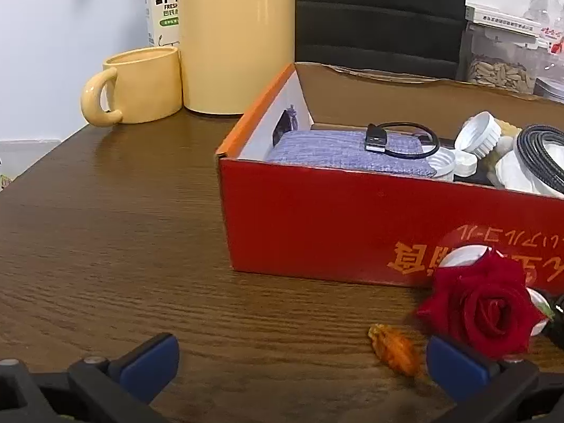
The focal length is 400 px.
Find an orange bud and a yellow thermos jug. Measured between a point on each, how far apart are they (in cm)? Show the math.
Orange bud: at (393, 348), depth: about 17.2 cm
Yellow thermos jug: at (237, 2), depth: about 36.2 cm
Offset across the image: about 32.1 cm
Depth offset = 36.2 - 17.2 = 19.0 cm
Total distance = sqrt(offset across the image^2 + depth offset^2) = sqrt(32.1^2 + 19.0^2) = 37.3 cm
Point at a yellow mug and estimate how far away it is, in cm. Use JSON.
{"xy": [137, 87], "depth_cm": 40.3}
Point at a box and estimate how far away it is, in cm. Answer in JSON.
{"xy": [411, 245], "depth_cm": 19.5}
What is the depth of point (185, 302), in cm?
20.7
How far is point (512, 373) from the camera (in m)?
0.084
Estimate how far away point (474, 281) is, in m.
0.166
